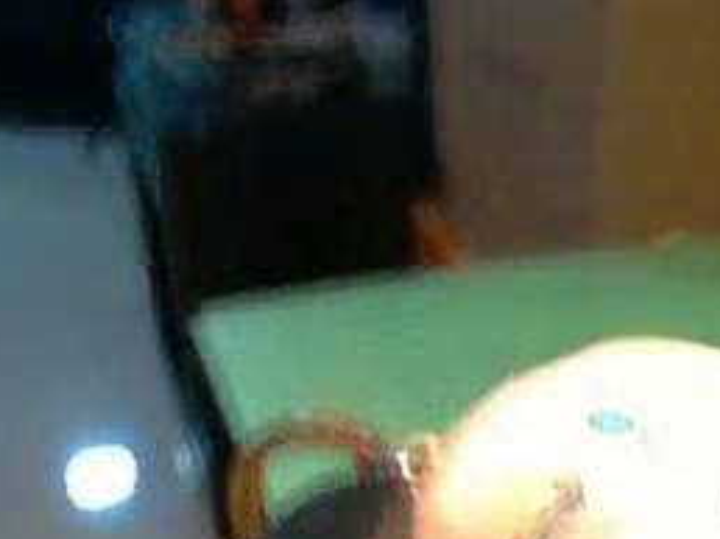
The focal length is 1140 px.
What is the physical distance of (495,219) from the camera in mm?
972

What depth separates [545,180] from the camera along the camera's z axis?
0.867m

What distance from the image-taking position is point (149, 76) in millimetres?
1153

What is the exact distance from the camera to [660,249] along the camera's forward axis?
81.2 centimetres

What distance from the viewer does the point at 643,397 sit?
0.086 meters

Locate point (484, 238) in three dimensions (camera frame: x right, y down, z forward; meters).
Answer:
(0.109, -0.026, 1.000)

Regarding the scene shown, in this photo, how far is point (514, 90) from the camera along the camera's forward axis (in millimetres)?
894

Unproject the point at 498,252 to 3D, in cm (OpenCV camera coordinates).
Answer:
(11.8, -1.4, 97.6)

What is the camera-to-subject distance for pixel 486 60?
36.59 inches

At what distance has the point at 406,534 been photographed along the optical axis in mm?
87

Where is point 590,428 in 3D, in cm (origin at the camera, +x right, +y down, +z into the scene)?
(1.7, 1.2, 8.5)

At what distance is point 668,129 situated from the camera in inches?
31.15
